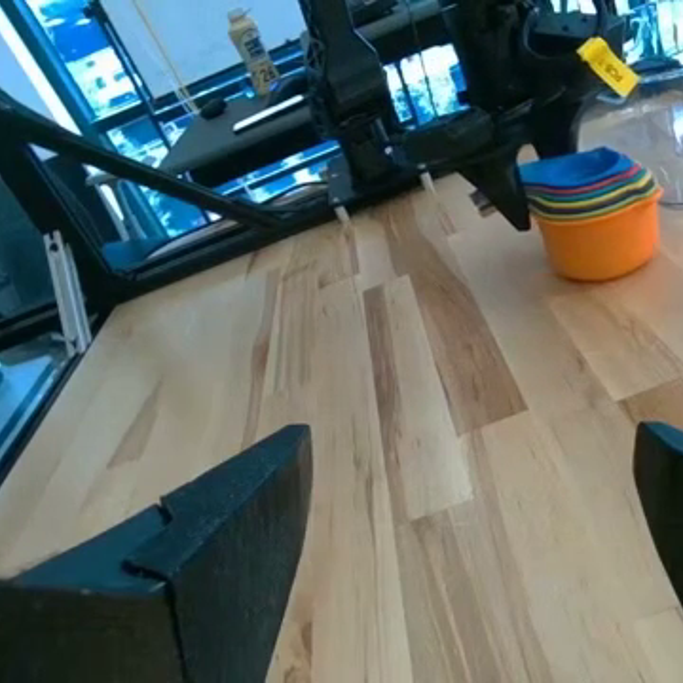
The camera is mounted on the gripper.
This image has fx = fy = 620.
The orange cup is at a depth of 40.6 cm.
The lateral offset of the orange cup from the gripper fingertips is 10.4 cm right.
